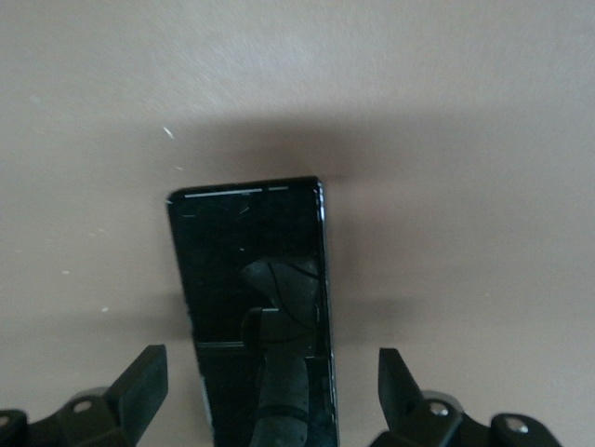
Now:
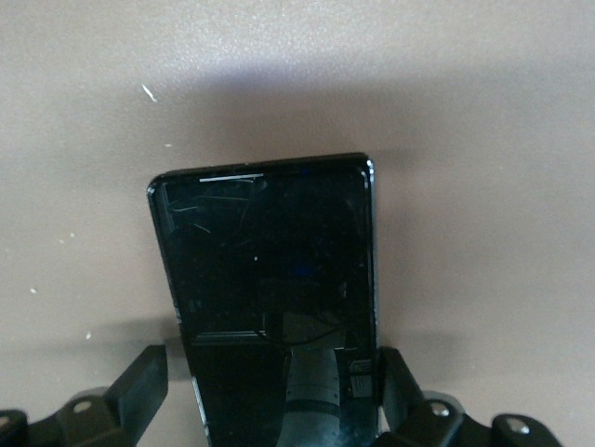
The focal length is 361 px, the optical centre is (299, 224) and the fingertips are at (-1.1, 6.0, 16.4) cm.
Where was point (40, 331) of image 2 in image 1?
[67, 305]
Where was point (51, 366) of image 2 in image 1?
[71, 335]
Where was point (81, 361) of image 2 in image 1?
[96, 331]
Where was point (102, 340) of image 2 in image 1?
[117, 312]
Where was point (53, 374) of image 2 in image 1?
[71, 342]
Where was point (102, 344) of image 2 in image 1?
[116, 315]
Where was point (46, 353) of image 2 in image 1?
[69, 324]
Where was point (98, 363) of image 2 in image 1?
[109, 333]
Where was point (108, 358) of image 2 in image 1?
[119, 327]
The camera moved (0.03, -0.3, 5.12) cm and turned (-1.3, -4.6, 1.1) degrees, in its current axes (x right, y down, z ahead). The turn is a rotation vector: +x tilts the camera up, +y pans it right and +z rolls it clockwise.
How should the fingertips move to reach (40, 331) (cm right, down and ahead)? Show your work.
Match in image 1: (67, 305)
Lens distortion: small
Corrected for the turn = (67, 305) rotated by (1.3, 4.6, -1.1) degrees = (108, 297)
Shift in x = 108 - 40 = 68 px
Pixels from centre = 108 - 299 = -191 px
Depth = (focal length * move right - pixels from centre * move ahead) / shift = (361 * 0.03 - (-191) * 5.12) / 68 = (10.83 - (-977.92)) / 68 = 988.75 / 68 = 14.5 cm
Right of the camera ≈ -10.6 cm
Down from the camera ≈ 4.4 cm
Offset = (right, down, depth) - fingertips = (-10.6, 4.4, 14.5) - (-1.1, 6.0, 16.4) = (-9.5, -1.6, -1.9) cm
Between the fingers? no
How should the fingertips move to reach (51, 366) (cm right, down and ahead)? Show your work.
Match in image 1: (71, 335)
Lens distortion: small
Corrected for the turn = (71, 335) rotated by (1.3, 4.6, -1.1) degrees = (113, 325)
Shift in x = 113 - 51 = 62 px
Pixels from centre = 113 - 299 = -186 px
Depth = (focal length * move right - pixels from centre * move ahead) / shift = (361 * 0.03 - (-186) * 5.12) / 62 = (10.83 - (-952.32)) / 62 = 963.15 / 62 = 15.5 cm
Right of the camera ≈ -10.8 cm
Down from the camera ≈ 6.2 cm
Offset = (right, down, depth) - fingertips = (-10.8, 6.2, 15.5) - (-1.1, 6.0, 16.4) = (-9.7, 0.2, -0.9) cm
Between the fingers? no
